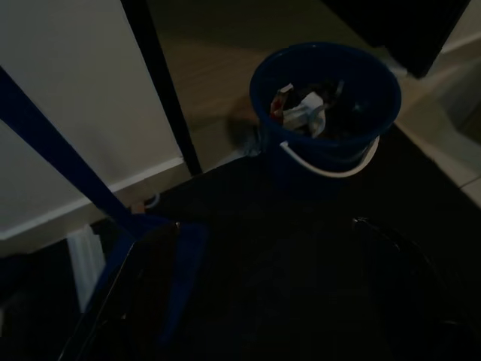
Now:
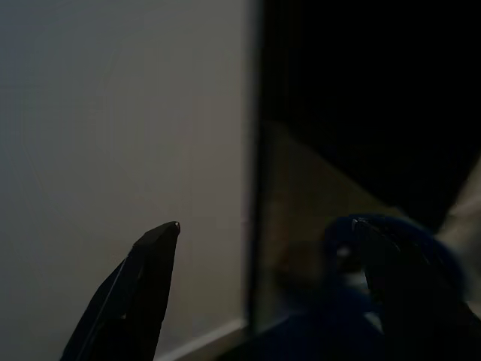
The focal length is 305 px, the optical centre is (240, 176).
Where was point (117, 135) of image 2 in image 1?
out of view
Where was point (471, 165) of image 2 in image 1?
out of view
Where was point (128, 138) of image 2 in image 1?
out of view
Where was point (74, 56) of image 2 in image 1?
out of view
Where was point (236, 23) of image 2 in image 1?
out of view
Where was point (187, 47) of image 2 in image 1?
out of view
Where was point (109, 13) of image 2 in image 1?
out of view
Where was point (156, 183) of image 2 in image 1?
out of view
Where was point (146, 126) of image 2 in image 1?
out of view
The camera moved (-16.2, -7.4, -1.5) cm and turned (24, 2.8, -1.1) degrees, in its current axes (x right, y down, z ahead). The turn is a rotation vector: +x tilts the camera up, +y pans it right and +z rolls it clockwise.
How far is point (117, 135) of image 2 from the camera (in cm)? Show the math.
Same point in image 1: out of view, so can't triangulate
Depth ≈ 35.9 cm
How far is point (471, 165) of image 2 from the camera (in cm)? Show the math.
Same point in image 1: out of view, so can't triangulate
Depth ≈ 85.0 cm
